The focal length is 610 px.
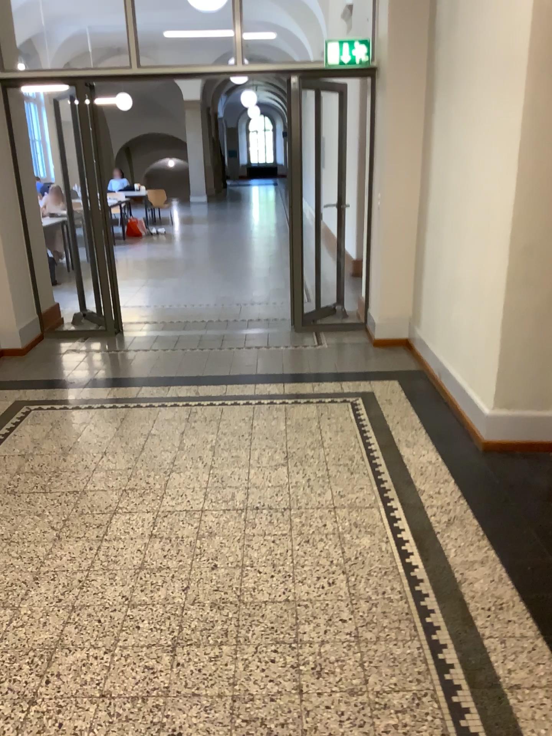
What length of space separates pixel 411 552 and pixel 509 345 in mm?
1240

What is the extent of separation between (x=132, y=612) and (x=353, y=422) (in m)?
1.87

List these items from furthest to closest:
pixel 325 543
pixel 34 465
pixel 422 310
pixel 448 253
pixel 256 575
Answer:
pixel 422 310, pixel 448 253, pixel 34 465, pixel 325 543, pixel 256 575

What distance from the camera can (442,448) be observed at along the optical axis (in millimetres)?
3305

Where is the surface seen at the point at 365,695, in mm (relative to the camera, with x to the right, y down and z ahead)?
(268, 997, 1815)

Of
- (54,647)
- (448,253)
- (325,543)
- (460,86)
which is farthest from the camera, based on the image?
(448,253)

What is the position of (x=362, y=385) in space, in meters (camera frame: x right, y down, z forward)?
(0.61, 0.18, 4.27)

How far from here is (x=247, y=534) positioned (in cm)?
261

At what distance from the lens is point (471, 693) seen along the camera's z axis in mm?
1824

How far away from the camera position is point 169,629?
2092mm

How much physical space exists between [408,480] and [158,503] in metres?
1.21

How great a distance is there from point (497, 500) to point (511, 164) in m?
1.56

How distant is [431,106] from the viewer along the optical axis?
14.6 feet

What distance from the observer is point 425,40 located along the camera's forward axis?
174 inches

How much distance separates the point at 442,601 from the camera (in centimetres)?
219

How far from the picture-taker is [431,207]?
4.51m

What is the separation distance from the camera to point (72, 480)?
3076 millimetres

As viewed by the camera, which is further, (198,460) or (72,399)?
(72,399)

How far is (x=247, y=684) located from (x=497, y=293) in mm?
2129

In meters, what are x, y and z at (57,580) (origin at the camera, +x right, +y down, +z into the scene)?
(-0.83, 0.85, 2.34)

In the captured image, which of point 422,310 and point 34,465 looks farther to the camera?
point 422,310

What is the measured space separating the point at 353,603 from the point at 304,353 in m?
2.87

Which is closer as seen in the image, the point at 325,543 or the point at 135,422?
the point at 325,543
